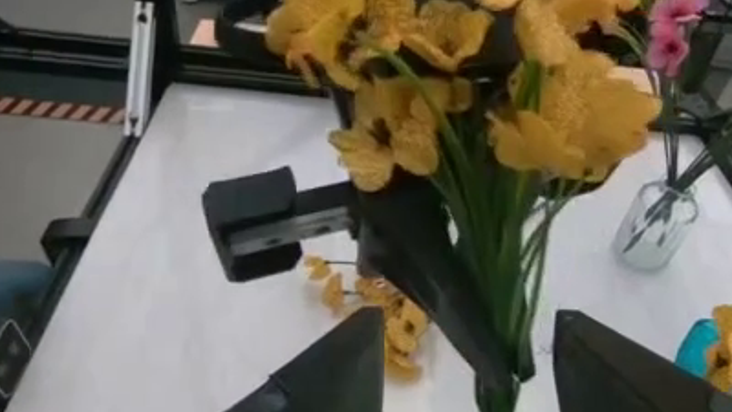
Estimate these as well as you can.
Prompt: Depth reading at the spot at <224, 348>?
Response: 19.1 inches

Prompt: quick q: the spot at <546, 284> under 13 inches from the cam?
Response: nope

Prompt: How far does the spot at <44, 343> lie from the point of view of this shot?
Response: 18.8 inches

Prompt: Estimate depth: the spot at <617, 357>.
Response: 3.1 inches

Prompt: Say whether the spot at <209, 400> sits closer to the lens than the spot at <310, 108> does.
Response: yep

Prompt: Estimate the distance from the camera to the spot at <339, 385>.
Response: 2.8 inches

